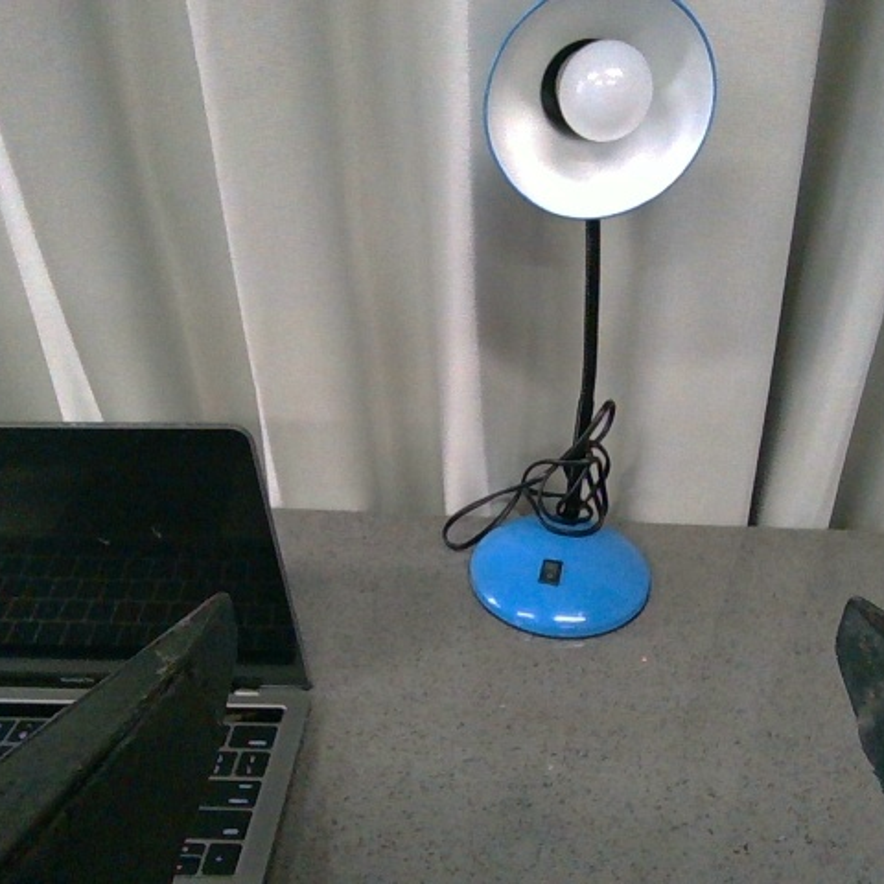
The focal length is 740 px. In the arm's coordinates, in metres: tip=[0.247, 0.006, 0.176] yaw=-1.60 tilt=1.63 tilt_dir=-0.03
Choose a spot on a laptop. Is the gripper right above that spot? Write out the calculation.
Laptop: at (59, 590)
Where the gripper would land: below the picture
Offset right in the picture ≈ -0.247 m
Offset up in the picture ≈ 0.258 m
Picture right, in the arm's axes = (cos(yaw), sin(yaw)) = (cos(-1.60), sin(-1.60)) = (-0.029, -1.000)
Picture up, in the arm's axes = (-sin(yaw), cos(yaw)) = (1.000, -0.029)
Move = offset right · picture right + offset up · picture up = -0.247 · (-0.029, -1.000) + 0.258 · (1.000, -0.029) = (0.265, 0.240) m
New position = tip + move = (0.247, 0.006) + (0.265, 0.240) = (0.512, 0.246) m
Distance to move = √(0.265² + 0.240²) = 0.358 m
Lined up (within 0.02 m)? 0.358 ≥ 0.02, so no
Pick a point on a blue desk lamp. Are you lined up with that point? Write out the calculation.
Blue desk lamp: at (564, 573)
Where the gripper would land: below the picture
Offset right in the picture ≈ 0.056 m
Offset up in the picture ≈ 0.355 m
Picture right, in the arm's axes = (cos(yaw), sin(yaw)) = (cos(-1.60), sin(-1.60)) = (-0.029, -1.000)
Picture up, in the arm's axes = (-sin(yaw), cos(yaw)) = (1.000, -0.029)
Move = offset right · picture right + offset up · picture up = 0.056 · (-0.029, -1.000) + 0.355 · (1.000, -0.029) = (0.353, -0.066) m
New position = tip + move = (0.247, 0.006) + (0.353, -0.066) = (0.600, -0.060) m
Distance to move = √(0.353² + (-0.066)²) = 0.359 m
Lined up (within 0.02 m)? 0.359 ≥ 0.02, so no
